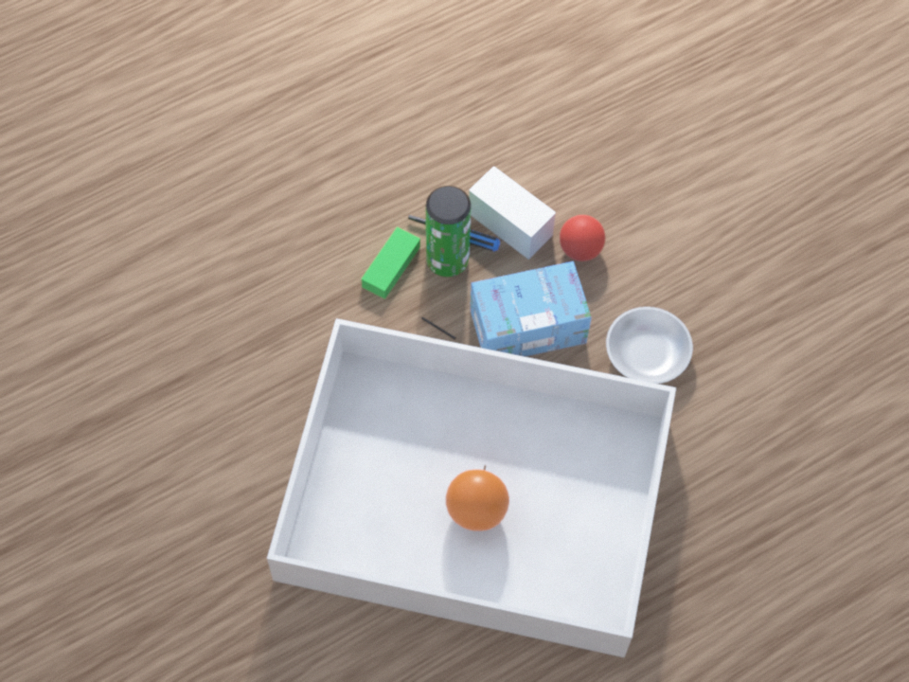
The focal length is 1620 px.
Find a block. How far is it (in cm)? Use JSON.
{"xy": [390, 262], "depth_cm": 197.6}
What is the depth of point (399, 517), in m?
1.846
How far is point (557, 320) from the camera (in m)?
1.890
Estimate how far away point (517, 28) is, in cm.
216.6
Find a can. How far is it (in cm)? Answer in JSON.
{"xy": [448, 230], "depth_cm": 188.8}
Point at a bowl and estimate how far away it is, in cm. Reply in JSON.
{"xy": [649, 345], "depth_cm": 194.8}
